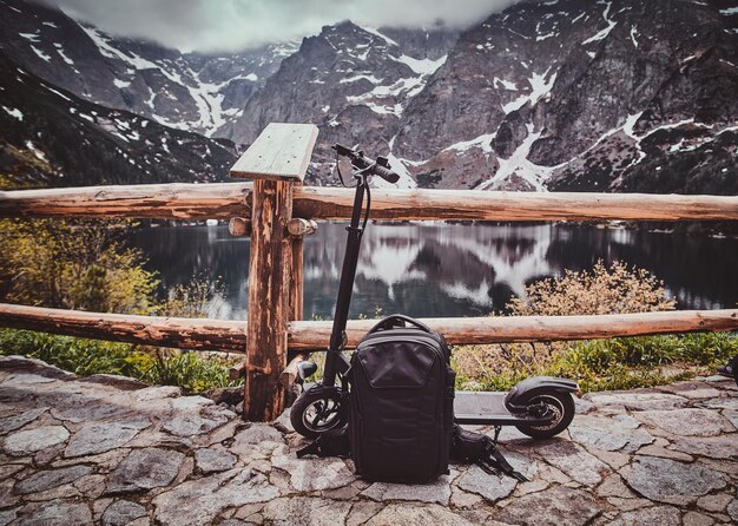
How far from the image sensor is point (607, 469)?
7.01 feet

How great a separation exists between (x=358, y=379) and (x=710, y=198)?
3.40m

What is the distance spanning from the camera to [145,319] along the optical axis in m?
3.13

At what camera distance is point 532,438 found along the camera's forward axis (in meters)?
2.54

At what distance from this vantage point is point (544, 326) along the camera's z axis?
3027 mm

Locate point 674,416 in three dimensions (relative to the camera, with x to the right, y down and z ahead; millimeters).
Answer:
(2145, 1079, 2709)

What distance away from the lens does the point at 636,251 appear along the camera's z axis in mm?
56719

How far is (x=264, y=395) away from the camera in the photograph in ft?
9.14

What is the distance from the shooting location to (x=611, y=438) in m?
2.46

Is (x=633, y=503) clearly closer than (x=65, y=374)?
Yes

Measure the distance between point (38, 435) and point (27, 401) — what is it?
653 mm

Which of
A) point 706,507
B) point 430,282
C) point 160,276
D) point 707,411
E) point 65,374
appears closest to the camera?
point 706,507

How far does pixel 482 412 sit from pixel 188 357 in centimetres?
286

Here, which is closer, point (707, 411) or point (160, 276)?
point (707, 411)

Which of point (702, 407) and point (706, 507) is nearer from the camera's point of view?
point (706, 507)

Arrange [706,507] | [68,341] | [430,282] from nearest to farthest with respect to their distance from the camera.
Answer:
[706,507] → [68,341] → [430,282]

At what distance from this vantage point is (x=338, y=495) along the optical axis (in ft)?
6.48

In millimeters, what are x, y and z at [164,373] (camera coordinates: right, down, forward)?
(-1878, 1012, 3549)

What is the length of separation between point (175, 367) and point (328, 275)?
2128 inches

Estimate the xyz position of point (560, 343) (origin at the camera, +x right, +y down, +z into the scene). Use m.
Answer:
(4.56, 1.92, 9.20)

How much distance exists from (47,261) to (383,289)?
40.3 metres

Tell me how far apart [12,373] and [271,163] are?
3.10m

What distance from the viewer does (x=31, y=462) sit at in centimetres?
217
